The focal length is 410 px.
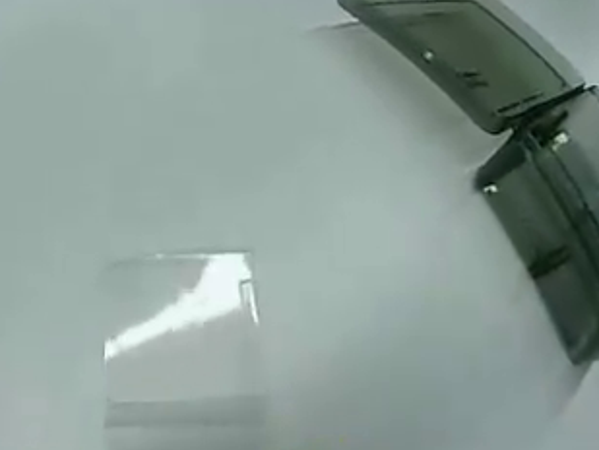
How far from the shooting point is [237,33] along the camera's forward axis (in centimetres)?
20.5

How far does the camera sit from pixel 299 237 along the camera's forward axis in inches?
6.16

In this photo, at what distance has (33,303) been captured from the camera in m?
0.117

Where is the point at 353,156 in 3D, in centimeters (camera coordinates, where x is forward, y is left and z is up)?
(18.3, -2.5, 3.1)

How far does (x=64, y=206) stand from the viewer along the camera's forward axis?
0.137 metres

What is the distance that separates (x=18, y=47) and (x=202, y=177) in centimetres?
13.7

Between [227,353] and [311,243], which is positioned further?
[311,243]

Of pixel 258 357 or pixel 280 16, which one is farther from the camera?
pixel 280 16

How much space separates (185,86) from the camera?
178 millimetres

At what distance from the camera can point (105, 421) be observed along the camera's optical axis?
0.108m

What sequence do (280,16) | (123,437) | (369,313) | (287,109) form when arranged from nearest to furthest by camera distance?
(123,437), (369,313), (287,109), (280,16)

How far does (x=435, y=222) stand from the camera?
179 millimetres

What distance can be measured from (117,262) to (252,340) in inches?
2.17

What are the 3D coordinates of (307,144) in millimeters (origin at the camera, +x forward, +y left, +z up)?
(179, -4, 35)

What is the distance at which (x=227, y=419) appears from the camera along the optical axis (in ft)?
0.393

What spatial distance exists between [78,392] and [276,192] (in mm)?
105

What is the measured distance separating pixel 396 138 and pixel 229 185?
89 millimetres
